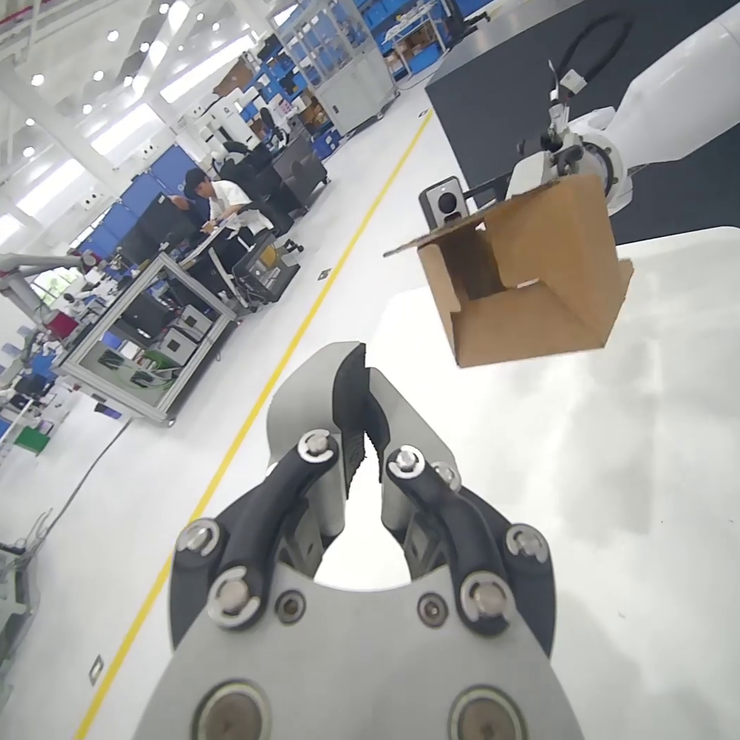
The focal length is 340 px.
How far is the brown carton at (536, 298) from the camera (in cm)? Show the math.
Actual span ≈ 7.9 cm
Endpoints: (499, 202), (557, 353)
Span in the image = sqrt((557 - 499)^2 + (353 - 202)^2) = 162 px
Depth = focal length * actual span / span in the image = 340 * 7.9 / 162 = 16.6 cm
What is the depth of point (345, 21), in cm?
449.9
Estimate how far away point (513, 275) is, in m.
0.16
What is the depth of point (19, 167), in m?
4.87
